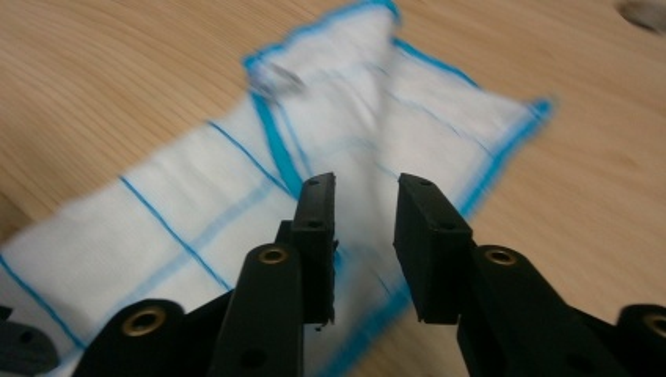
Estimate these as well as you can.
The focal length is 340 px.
Question: If you measured straight from pixel (x=27, y=96) to the cloth seen at (x=236, y=181) with a ruler, what would you get (m)?
Answer: 0.135 m

Question: camera to the cloth seen at (x=236, y=181) distance pls
[m]
Answer: 0.166 m

Question: how far pixel (x=124, y=250) from pixel (x=330, y=183)
[m]
Answer: 0.103 m

